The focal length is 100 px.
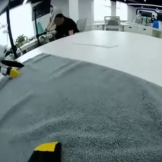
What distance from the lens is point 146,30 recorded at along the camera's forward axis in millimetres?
1975

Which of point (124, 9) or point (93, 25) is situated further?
point (124, 9)

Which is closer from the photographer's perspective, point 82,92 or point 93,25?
point 82,92

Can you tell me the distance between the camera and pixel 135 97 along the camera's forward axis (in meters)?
0.145

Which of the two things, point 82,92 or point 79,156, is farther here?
point 82,92

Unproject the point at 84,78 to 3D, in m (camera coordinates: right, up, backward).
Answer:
(0.009, 0.005, -0.235)

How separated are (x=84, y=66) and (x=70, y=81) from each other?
79 millimetres

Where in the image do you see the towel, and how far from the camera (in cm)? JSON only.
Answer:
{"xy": [95, 113], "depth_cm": 13.9}

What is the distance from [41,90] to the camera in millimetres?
235

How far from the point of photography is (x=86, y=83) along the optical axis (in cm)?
21.7

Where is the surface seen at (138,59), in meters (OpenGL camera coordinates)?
(0.175, 0.073, -0.290)

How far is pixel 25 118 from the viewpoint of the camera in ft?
0.539

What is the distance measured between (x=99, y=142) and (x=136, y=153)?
44 mm

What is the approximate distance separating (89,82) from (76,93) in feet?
0.131

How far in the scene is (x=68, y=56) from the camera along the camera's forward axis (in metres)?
0.409

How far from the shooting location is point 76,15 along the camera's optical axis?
12.160 feet

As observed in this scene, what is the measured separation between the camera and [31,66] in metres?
0.428

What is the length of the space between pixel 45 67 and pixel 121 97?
29.4 centimetres
